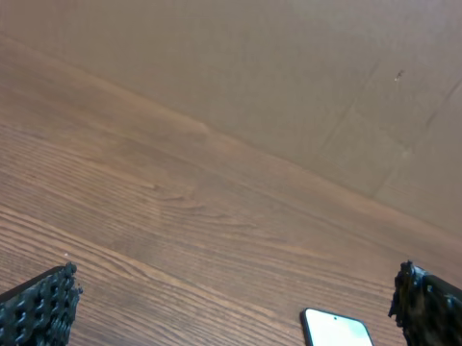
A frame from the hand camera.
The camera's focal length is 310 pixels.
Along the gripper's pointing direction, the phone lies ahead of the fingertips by 14.0 centimetres.
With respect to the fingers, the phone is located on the right.
